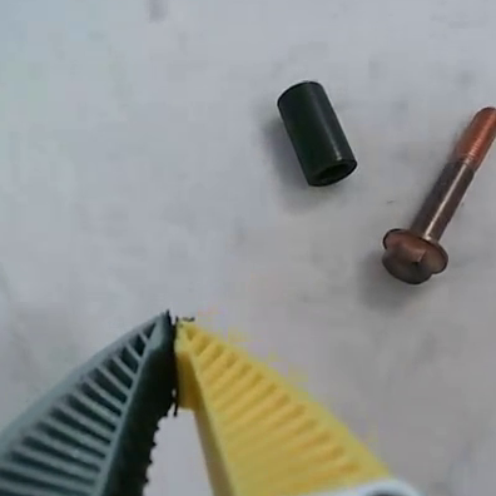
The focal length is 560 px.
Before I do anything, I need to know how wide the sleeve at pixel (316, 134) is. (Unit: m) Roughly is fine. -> 0.02
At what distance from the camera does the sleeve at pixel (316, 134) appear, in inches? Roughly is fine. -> 8
